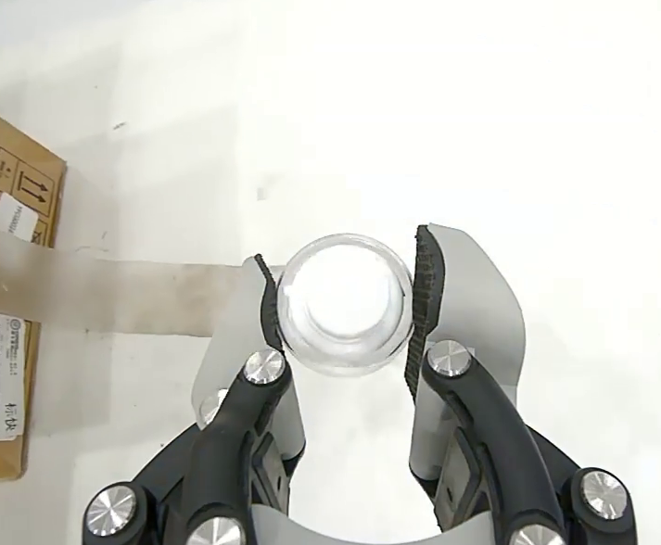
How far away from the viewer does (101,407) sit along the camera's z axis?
29.5 cm

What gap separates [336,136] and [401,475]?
0.207 metres

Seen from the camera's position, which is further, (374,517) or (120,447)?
(120,447)

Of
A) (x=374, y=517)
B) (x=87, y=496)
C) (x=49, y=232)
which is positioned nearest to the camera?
(x=374, y=517)

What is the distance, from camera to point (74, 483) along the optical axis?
0.284 meters

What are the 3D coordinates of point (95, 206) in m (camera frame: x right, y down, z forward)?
(-0.173, -0.048, 0.357)

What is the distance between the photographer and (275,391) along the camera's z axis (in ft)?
0.293

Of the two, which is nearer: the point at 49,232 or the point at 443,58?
the point at 443,58

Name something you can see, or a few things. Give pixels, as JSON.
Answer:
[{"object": "clear jar", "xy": [348, 317]}]

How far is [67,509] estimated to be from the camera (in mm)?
280

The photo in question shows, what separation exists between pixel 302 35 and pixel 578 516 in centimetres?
35.8

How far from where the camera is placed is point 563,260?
0.217 metres

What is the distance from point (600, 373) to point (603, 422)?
22 mm

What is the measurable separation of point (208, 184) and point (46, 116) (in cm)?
20.2

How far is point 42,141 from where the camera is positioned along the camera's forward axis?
1.341 feet

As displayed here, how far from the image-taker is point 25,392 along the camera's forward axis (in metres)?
0.314

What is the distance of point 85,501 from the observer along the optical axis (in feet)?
0.911

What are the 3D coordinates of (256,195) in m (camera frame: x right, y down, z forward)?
(-0.050, -0.049, 0.305)
